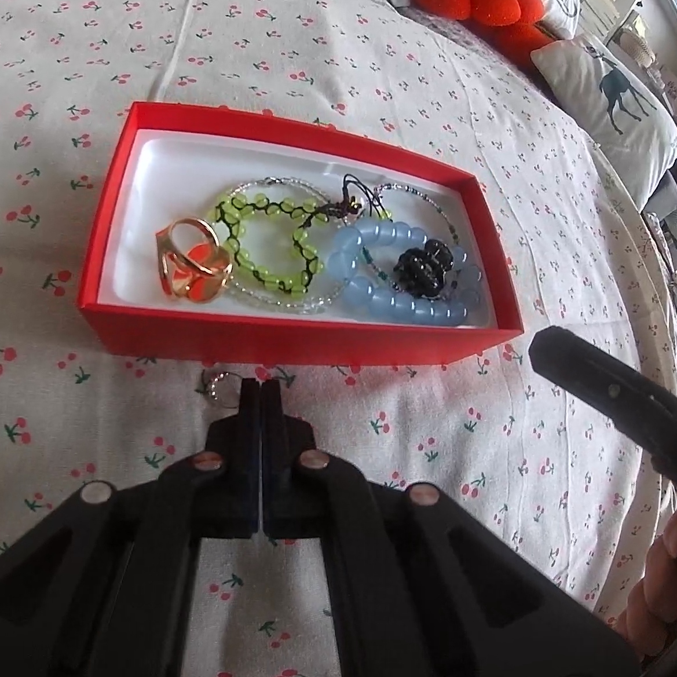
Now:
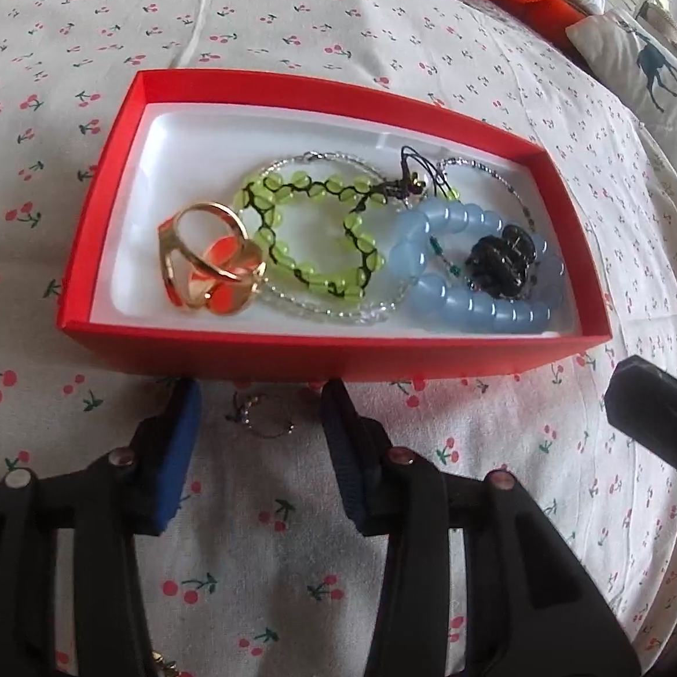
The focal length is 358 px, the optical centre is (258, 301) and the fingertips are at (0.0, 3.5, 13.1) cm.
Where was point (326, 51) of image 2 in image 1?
[292, 77]
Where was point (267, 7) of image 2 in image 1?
[242, 31]
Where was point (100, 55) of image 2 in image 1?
[89, 69]
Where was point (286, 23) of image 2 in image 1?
[258, 48]
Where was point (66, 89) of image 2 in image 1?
[58, 101]
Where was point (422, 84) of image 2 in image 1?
[376, 110]
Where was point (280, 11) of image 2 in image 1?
[253, 36]
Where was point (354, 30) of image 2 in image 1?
[318, 57]
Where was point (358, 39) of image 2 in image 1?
[322, 66]
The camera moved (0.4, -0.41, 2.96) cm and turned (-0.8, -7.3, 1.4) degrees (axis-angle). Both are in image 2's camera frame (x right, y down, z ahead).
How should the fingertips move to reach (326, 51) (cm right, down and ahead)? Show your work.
Match in image 1: (292, 77)
Lens distortion: too large to triangulate
Depth ~ 19.7 cm
Right of the camera ~ 4.7 cm
Down from the camera ~ -17.1 cm
Offset = (right, down, depth) - fingertips = (4.7, -17.1, 19.7) - (0.0, 3.5, 13.1) = (4.7, -20.6, 6.6) cm
Between the fingers? no
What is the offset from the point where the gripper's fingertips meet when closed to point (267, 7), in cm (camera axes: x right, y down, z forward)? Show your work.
Match in image 1: (242, 31)
Lens distortion: too large to triangulate
Depth ~ 20.3 cm
Right of the camera ~ 0.7 cm
Down from the camera ~ -22.3 cm
Offset = (right, down, depth) - fingertips = (0.7, -22.3, 20.3) - (0.0, 3.5, 13.1) = (0.7, -25.8, 7.2) cm
Between the fingers? no
